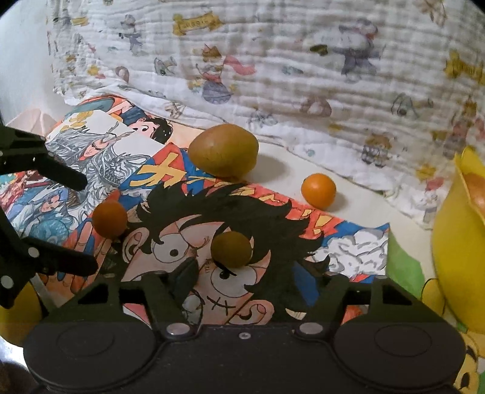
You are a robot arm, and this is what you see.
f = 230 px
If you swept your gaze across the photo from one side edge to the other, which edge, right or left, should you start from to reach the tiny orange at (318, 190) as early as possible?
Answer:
right
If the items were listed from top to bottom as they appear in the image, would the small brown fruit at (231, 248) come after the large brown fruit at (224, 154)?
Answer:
yes
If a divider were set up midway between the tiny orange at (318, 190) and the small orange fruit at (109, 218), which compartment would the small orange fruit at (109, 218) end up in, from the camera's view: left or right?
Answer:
left
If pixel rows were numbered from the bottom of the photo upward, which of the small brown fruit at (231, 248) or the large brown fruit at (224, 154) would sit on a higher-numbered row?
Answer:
the large brown fruit
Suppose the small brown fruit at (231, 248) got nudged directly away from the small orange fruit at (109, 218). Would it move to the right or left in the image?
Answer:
right
